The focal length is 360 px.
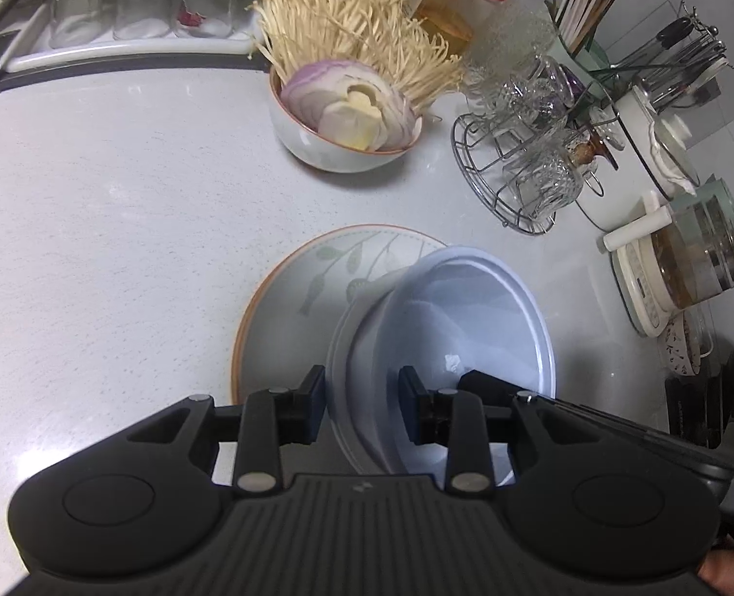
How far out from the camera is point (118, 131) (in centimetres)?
20.2

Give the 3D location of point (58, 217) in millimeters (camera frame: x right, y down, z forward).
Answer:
(-202, -52, 169)

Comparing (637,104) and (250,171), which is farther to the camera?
(637,104)

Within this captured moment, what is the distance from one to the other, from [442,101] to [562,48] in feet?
0.609

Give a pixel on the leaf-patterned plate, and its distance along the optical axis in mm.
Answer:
(293, 297), 193 mm

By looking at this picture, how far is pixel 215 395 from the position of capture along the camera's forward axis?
0.190 m

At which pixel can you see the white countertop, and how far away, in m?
(99,219), 0.184 m

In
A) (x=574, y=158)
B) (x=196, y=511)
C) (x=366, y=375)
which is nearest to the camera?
(x=196, y=511)

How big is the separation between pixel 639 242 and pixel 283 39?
58.5 cm

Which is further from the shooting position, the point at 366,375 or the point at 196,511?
the point at 366,375

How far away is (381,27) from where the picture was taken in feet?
0.674

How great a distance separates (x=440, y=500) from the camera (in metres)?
0.056

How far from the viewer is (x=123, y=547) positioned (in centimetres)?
3.7

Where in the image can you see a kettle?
[695, 258]

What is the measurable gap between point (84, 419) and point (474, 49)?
0.518 metres

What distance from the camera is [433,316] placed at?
18.7 centimetres

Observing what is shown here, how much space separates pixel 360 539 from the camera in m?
0.047

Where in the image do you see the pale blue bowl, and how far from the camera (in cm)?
[463,335], 19.2 cm

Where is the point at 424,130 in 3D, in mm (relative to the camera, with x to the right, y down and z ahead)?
(59, -171, 343)

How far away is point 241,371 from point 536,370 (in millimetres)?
148

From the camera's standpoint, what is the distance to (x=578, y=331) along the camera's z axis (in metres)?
0.364
